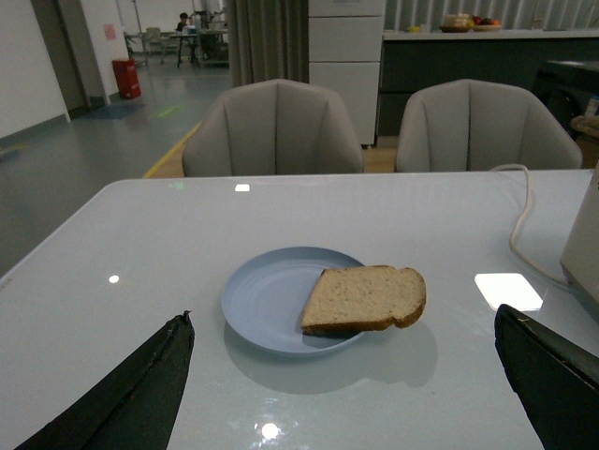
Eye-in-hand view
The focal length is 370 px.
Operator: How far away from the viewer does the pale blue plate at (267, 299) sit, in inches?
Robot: 19.0 inches
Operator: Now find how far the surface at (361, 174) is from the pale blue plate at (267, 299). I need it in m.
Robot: 0.479 metres
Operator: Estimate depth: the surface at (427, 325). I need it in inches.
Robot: 17.4 inches
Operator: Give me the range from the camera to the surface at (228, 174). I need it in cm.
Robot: 104.9 centimetres
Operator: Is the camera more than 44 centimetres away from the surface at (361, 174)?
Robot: yep
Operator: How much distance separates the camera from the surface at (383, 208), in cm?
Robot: 71.7 centimetres
